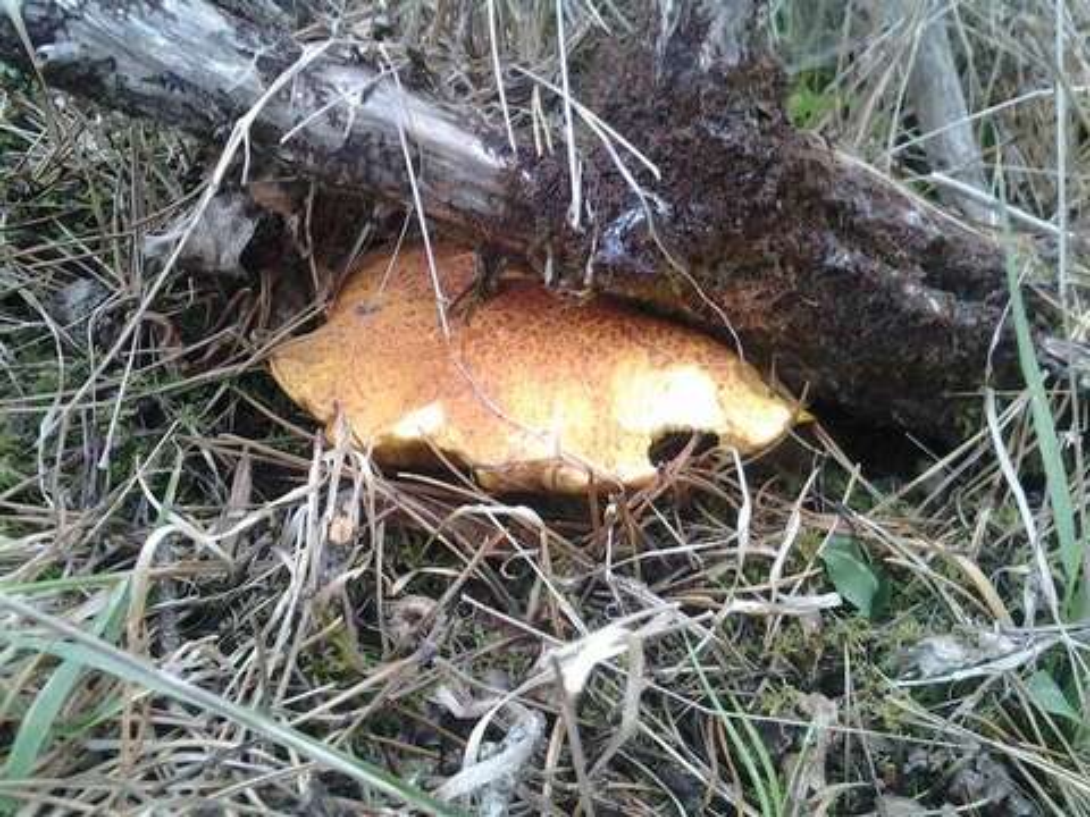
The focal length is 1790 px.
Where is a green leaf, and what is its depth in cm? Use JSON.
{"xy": [854, 575], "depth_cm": 41.2}
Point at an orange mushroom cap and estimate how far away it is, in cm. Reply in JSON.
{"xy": [518, 377], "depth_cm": 41.0}
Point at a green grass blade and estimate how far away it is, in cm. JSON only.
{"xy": [1047, 439], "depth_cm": 39.1}
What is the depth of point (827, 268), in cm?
42.2
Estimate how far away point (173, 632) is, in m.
0.38
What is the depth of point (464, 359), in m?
0.41
